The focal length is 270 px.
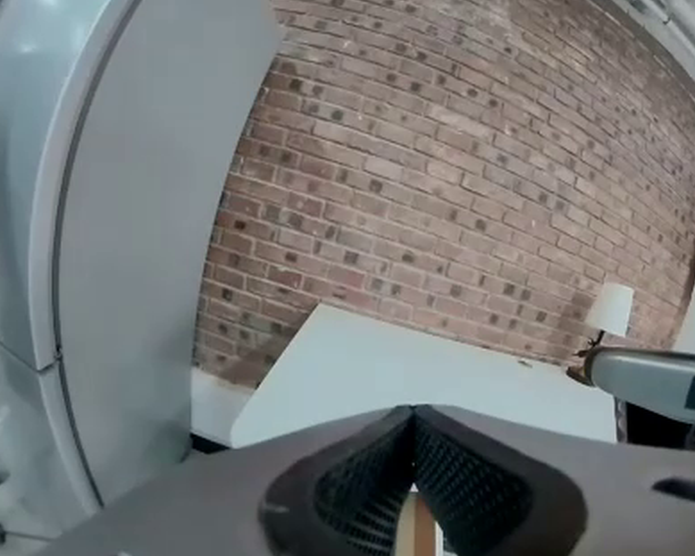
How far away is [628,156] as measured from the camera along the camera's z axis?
27.26 inches

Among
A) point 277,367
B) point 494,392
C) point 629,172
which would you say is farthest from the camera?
point 629,172

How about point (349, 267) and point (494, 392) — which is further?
point (349, 267)

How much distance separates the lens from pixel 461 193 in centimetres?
79.2

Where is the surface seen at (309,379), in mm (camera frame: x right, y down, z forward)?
(-69, 177, 463)

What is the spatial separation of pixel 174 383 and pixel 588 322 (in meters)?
1.416

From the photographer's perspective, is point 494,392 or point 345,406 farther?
point 494,392

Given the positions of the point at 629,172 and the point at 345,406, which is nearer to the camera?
the point at 345,406

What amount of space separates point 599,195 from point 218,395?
165.3 centimetres

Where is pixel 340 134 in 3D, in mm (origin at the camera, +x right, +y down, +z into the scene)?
(-34, -442, 789)

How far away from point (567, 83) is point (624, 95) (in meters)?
0.351

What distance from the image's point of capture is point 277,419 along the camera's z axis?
348mm

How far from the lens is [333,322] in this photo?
2.473ft

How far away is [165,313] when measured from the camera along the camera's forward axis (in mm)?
678

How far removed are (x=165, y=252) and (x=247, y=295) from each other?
32.7 cm

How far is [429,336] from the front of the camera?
2.814 ft

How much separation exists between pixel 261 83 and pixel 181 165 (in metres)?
0.374

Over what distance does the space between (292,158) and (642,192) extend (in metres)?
1.435

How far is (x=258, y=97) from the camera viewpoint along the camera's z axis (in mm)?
784

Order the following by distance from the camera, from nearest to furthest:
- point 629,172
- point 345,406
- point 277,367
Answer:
point 345,406 < point 277,367 < point 629,172

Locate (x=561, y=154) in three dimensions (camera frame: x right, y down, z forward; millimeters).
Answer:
(757, -459, 731)

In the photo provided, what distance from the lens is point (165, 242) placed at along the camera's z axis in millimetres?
600

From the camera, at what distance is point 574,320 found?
2.744 feet
